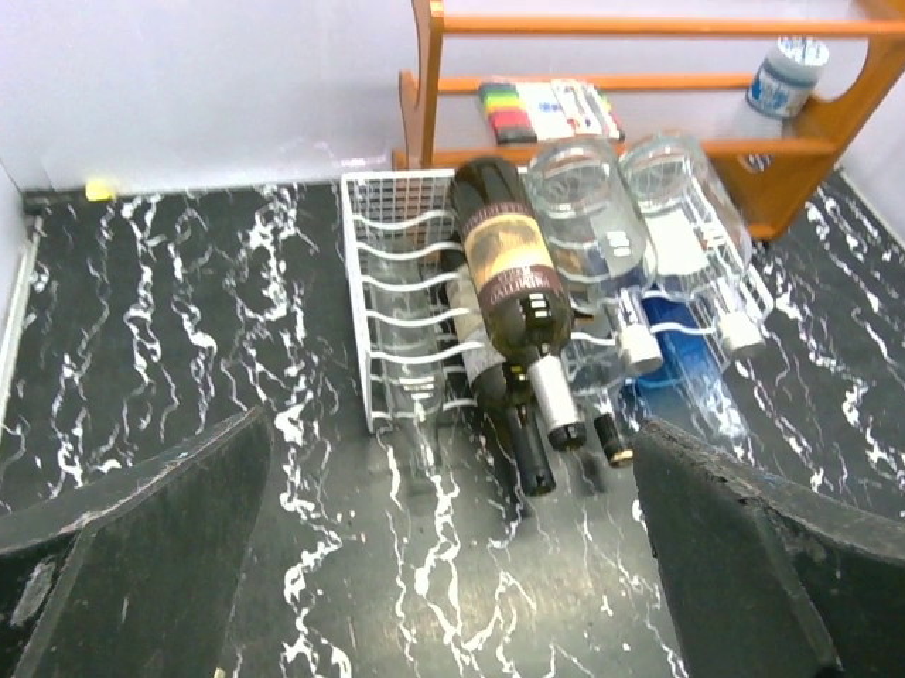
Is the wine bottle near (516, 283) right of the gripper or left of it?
Right, I think.
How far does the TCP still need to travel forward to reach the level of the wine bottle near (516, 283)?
Close to 274 millimeters.
